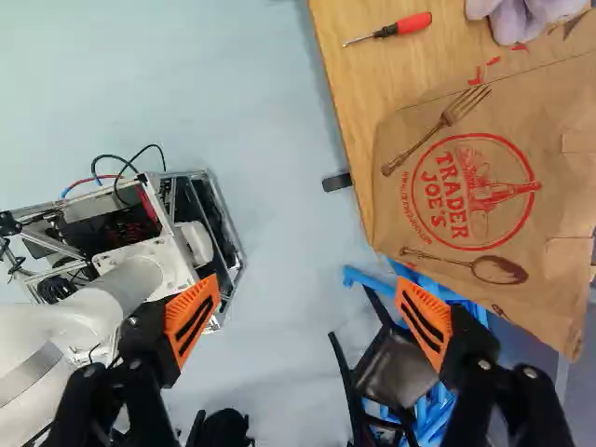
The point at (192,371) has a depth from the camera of 146.0 cm.
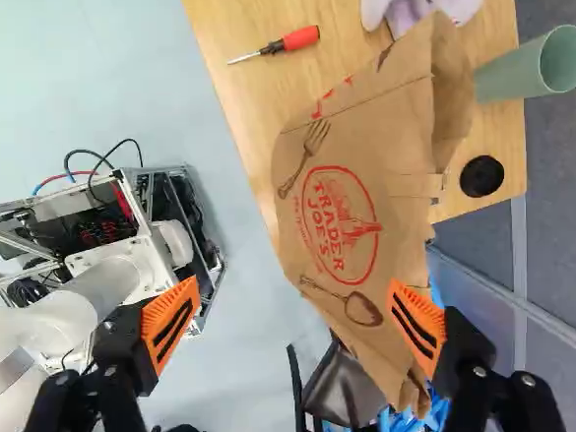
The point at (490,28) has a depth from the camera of 43.8 cm.
